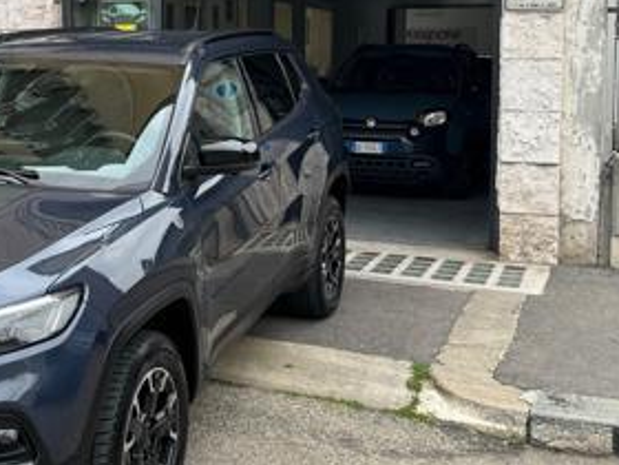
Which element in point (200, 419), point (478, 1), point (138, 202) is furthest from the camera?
point (478, 1)

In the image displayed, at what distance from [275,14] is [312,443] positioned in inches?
450

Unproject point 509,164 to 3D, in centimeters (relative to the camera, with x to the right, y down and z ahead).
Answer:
(142, -49, 792)

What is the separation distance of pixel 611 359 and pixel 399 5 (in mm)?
17968

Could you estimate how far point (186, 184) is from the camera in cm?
413

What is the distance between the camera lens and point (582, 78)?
7.71m

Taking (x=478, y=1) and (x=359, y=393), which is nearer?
(x=359, y=393)

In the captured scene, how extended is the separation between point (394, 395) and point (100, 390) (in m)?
2.25

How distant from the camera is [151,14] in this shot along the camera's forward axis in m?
8.89

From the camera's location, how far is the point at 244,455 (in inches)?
180

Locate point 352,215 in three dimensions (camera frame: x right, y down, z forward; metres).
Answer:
(0.38, -0.15, 9.79)

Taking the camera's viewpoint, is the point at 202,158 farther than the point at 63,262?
Yes

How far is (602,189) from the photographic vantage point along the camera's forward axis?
7.86 m

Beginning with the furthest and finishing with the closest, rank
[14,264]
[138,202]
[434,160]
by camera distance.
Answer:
[434,160], [138,202], [14,264]

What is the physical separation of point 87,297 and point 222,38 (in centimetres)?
221

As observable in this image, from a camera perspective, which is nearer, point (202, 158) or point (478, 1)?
point (202, 158)

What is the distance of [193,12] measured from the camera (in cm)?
1209

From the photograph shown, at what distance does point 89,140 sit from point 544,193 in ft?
14.7

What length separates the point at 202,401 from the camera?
16.8 ft

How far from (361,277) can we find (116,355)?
13.7 ft

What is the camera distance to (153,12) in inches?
349

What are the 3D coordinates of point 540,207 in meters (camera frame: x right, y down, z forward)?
(1.62, -0.19, 7.92)

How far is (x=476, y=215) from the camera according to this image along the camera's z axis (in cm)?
1003
